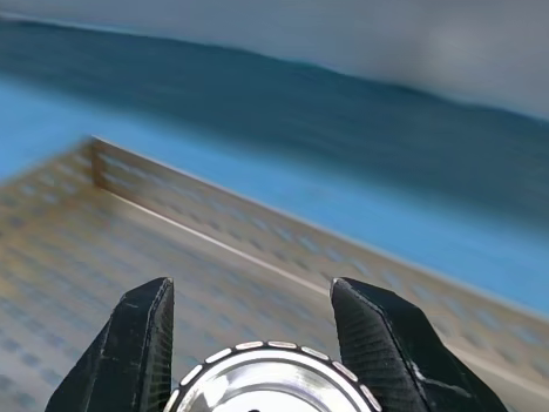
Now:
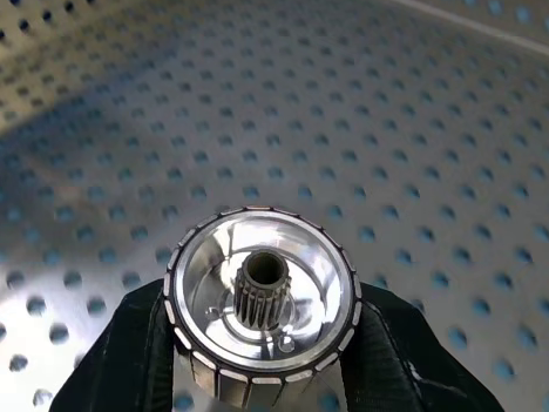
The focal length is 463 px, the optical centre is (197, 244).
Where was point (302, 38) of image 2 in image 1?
hidden
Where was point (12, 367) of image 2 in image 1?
out of view
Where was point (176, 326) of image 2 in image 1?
on the gripper
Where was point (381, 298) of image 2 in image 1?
on the gripper
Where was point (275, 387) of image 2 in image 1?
on the gripper
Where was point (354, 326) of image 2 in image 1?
on the gripper
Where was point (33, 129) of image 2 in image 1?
out of view
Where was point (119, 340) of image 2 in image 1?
on the gripper
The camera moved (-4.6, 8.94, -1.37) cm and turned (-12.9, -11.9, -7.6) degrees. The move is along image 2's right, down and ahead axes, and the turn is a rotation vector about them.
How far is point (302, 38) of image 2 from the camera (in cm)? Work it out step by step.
In image 1: hidden, so can't triangulate
Depth ≈ 25.6 cm
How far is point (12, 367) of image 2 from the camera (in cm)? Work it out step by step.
In image 1: out of view, so can't triangulate
Depth ≈ 14.7 cm
